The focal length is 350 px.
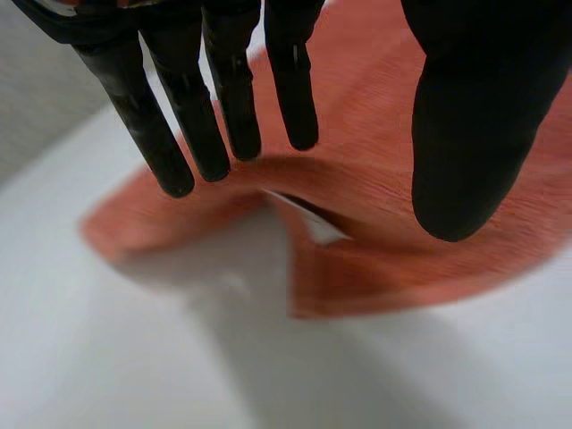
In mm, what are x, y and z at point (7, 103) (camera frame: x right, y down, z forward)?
(-462, -189, 575)

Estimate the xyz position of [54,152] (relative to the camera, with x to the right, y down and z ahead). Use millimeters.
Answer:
(-409, -115, 613)

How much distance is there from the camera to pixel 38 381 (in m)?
0.243

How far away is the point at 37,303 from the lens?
305mm

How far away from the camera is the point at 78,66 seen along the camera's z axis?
2.004 ft

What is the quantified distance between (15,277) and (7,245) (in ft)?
0.301

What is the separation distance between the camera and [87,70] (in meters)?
0.620

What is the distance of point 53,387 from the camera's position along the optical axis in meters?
0.235

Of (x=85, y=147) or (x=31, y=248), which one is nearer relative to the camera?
(x=31, y=248)

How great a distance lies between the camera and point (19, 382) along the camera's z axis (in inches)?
9.90

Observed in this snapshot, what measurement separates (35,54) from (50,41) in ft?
0.105

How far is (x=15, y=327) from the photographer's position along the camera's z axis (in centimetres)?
29.7

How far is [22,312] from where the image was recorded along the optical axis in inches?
12.07

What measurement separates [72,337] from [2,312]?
0.119 metres

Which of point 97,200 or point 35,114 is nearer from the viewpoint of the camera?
point 97,200

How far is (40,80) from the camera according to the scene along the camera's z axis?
1.932 feet

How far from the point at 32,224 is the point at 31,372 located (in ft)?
0.779

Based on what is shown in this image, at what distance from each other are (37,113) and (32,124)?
0.87 inches

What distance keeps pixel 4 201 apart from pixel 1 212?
3.9cm

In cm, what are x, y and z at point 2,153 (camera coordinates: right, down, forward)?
(-48.7, -11.0, 59.5)
